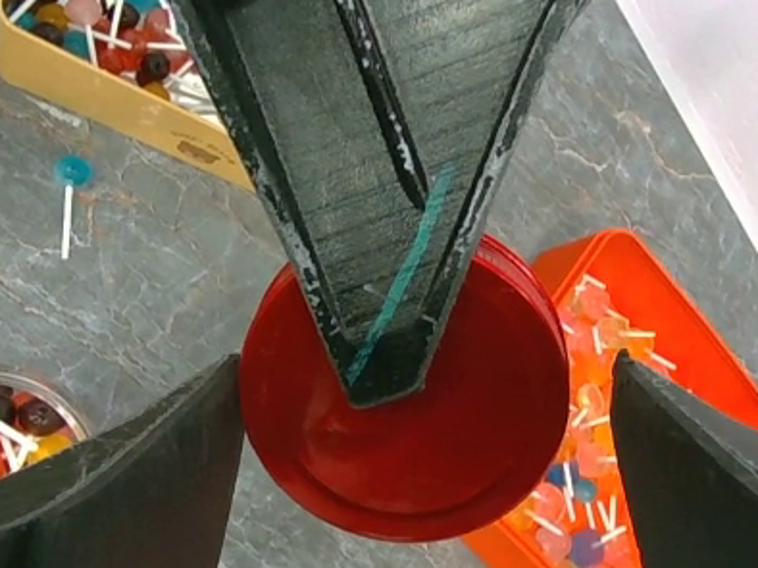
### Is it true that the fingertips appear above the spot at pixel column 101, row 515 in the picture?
Yes.

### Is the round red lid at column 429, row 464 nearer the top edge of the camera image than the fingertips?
No.

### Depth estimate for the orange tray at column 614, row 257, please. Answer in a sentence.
In this image, the depth of the orange tray is roughly 45.9 cm.

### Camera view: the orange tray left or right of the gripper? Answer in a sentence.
With respect to the fingers, the orange tray is located on the right.

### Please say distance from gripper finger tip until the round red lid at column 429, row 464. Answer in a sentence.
The round red lid sits 1.7 cm from the gripper's fingertips.

